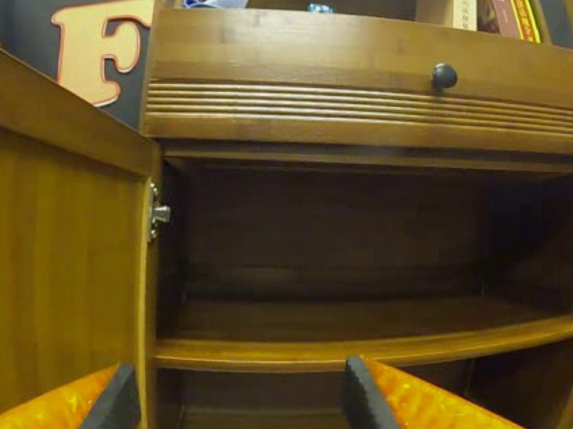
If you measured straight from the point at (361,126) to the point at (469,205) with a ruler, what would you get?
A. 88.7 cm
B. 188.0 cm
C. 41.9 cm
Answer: C.
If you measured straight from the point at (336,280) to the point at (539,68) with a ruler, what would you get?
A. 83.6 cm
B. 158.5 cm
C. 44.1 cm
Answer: C.
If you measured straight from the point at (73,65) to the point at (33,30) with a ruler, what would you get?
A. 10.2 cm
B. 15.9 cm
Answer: B.
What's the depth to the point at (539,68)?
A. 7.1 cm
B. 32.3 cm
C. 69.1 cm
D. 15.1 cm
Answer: B.
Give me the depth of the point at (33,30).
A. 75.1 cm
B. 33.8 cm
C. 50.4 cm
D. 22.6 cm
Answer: A.
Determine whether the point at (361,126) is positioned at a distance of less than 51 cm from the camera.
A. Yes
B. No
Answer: A.
